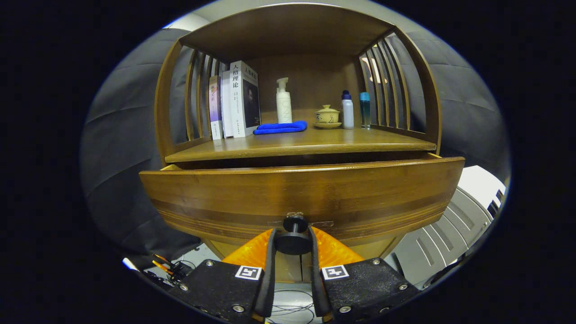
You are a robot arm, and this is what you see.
Which is closest to the camera between point (x=190, y=221) and point (x=202, y=76)?
=> point (x=190, y=221)
Depth to point (x=389, y=149), please. Give it in cm.
=> 18.8
What is the true 3D distance from the white pump bottle located at (x=283, y=101) to the folded blue cloth located at (x=280, y=128)? Give it in cm.
=> 10.7
